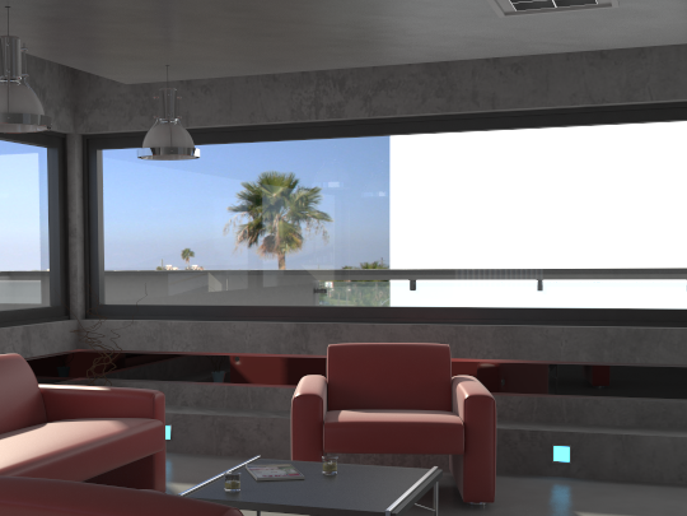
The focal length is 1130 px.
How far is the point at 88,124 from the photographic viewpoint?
8.91 metres

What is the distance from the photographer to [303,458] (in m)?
6.55

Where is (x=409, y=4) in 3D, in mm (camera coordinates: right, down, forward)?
(299, -1185, 5451)

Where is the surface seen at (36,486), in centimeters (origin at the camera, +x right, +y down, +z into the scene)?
(-79, 59, 283)

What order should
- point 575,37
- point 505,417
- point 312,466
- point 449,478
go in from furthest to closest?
point 505,417 → point 449,478 → point 575,37 → point 312,466

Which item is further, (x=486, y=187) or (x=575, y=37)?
(x=486, y=187)

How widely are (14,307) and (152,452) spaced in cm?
249

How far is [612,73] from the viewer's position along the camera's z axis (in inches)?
309

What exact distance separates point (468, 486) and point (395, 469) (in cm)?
116

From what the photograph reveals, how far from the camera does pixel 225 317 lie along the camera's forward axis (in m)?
8.73

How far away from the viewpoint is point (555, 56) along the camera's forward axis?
7.95m

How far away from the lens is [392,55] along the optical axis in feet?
22.4

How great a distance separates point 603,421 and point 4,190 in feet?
15.0

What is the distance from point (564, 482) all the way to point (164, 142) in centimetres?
334

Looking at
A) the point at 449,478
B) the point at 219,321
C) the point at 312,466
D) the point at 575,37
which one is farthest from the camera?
the point at 219,321

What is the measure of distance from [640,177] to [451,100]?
54.7 inches

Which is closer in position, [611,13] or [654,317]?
[611,13]

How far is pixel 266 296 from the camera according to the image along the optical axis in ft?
28.6

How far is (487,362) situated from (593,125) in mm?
1781

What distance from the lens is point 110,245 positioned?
9.08 m

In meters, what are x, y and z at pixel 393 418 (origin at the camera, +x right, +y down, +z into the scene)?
(0.29, 0.93, 6.58)

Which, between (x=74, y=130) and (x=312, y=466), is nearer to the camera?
(x=312, y=466)

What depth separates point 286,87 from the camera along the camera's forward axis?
8.47 m
